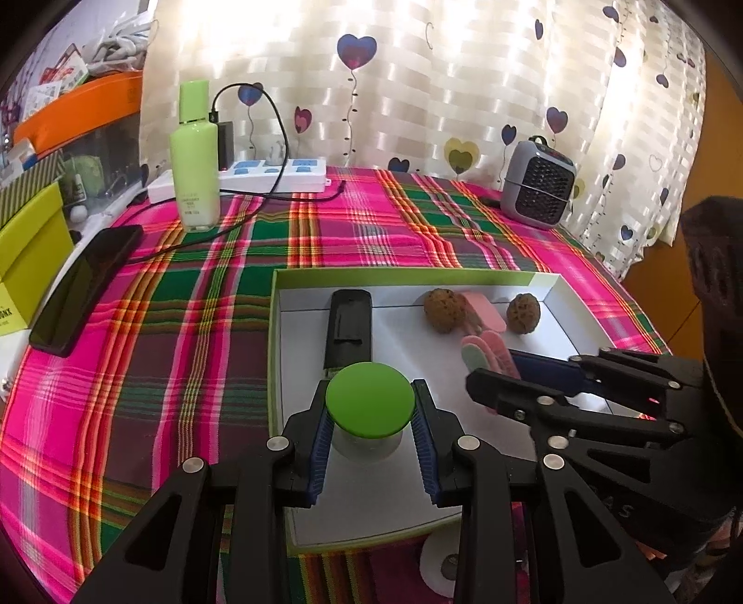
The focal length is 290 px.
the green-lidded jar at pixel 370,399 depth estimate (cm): 10.1
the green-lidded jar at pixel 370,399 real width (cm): 3.0
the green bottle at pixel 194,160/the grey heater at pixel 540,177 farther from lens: grey heater
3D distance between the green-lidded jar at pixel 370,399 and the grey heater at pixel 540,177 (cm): 40.9
